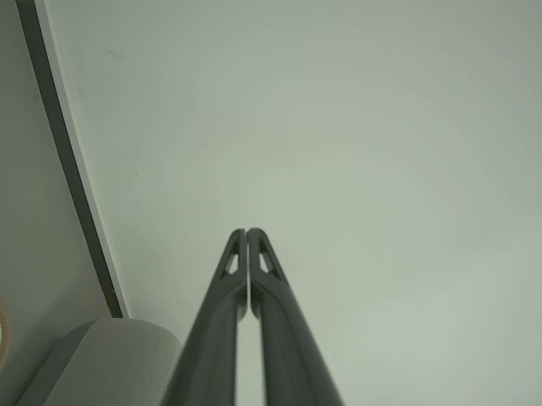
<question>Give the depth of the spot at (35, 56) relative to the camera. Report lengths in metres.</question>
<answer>0.555 m</answer>
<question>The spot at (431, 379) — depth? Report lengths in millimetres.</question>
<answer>1175 mm</answer>
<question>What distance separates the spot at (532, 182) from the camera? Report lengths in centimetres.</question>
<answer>77.8 cm</answer>
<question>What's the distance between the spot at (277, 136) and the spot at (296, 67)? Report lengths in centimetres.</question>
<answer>15.5 cm</answer>
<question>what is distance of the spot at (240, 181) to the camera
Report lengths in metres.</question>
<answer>0.733 m</answer>
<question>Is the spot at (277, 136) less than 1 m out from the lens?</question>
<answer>yes</answer>
